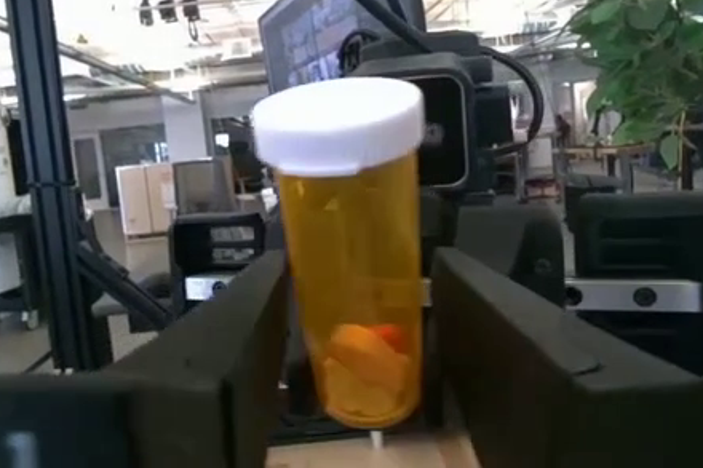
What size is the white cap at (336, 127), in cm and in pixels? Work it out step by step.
Actual size: about 2.6 cm
Endpoints: (256, 138), (424, 117)
Apparent size = sqrt((424 - 256)^2 + (138 - 117)^2) = 169 px
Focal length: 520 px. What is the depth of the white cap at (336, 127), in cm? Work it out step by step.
Distance = focal length * actual size / apparent size = 520 * 2.6 / 169 = 8.0 cm
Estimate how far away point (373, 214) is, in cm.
7.8
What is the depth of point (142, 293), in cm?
54.3
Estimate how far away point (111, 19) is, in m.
4.560
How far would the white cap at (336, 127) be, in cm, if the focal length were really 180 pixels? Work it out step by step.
Distance = focal length * actual size / apparent size = 180 * 2.6 / 169 = 2.8 cm
